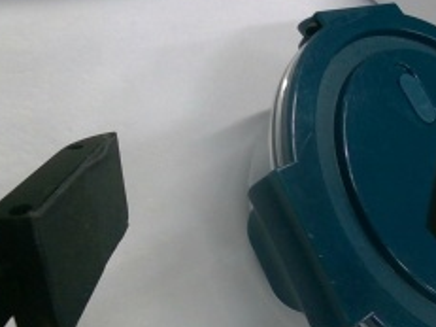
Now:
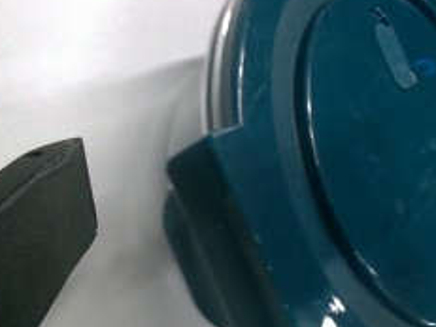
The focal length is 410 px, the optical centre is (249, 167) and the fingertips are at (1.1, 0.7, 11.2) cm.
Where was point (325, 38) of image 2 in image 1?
[357, 92]
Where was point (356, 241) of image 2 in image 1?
[387, 237]
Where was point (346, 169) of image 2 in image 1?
[380, 187]
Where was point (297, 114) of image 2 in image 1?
[337, 150]
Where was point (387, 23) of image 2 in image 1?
[412, 72]
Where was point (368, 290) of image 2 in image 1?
[400, 275]
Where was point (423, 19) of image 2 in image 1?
out of view
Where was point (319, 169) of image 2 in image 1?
[355, 188]
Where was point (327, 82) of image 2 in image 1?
[359, 125]
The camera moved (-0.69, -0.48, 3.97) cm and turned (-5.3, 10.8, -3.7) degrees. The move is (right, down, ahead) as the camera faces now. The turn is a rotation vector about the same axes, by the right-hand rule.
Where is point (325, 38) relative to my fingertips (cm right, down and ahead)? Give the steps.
Same point in image 1: (357, 92)
Lens distortion: small
Without the rotation = (357, 92) rotated by (5.3, -10.8, 3.7) degrees = (284, 60)
Parallax in x = 284 - 325 = -41 px
Pixels from centre = 284 - 249 = 35 px
Depth = (focal length * move right - pixels from centre * move ahead) / parallax = (410 * (-0.69) - 35 * 3.97) / (-41) = (-282.9 - 138.95) / (-41) = -421.85 / (-41) = 10.3 cm
Right of the camera = (x - centre x) * depth / focal length = (325 - 249) * 10.3 / 410 = 1.9 cm
Down from the camera = (y - centre y) * depth / focal length = (38 - 167) * 10.3 / 410 = -3.2 cm
From the fingertips = (right, down, depth) - fingertips = (1.9, -3.2, 10.3) - (1.1, 0.7, 11.2) = (0.8, -3.9, -0.9) cm
Between the fingers? no
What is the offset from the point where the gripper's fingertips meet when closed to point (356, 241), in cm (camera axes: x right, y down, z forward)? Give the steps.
Same point in image 1: (387, 237)
Lens distortion: small
Without the rotation = (387, 237) rotated by (5.3, -10.8, 3.7) degrees = (301, 202)
Parallax in x = 301 - 356 = -55 px
Pixels from centre = 301 - 249 = 52 px
Depth = (focal length * move right - pixels from centre * move ahead) / parallax = (410 * (-0.69) - 52 * 3.97) / (-55) = (-282.9 - 206.44) / (-55) = -489.34 / (-55) = 8.9 cm
Right of the camera = (x - centre x) * depth / focal length = (356 - 249) * 8.9 / 410 = 2.3 cm
Down from the camera = (y - centre y) * depth / focal length = (241 - 167) * 8.9 / 410 = 1.6 cm
From the fingertips = (right, down, depth) - fingertips = (2.3, 1.6, 8.9) - (1.1, 0.7, 11.2) = (1.2, 0.9, -2.3) cm
Between the fingers? maybe
